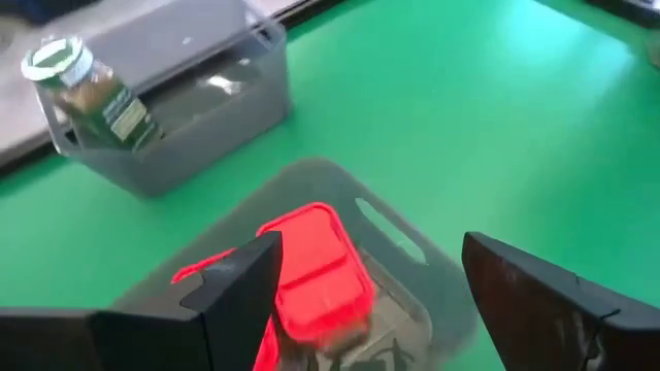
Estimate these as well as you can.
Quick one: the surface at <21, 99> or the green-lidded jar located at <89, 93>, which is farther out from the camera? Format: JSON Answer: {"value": "surface at <21, 99>"}
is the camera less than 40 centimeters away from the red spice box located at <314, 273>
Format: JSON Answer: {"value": true}
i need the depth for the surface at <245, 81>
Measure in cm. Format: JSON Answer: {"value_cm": 36.3}
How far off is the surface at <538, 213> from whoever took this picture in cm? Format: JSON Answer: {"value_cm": 26.3}
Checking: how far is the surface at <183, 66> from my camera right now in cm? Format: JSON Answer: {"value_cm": 35.7}
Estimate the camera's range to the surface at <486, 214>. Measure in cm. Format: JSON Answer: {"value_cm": 26.6}
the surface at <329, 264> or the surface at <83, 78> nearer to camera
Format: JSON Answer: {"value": "surface at <329, 264>"}
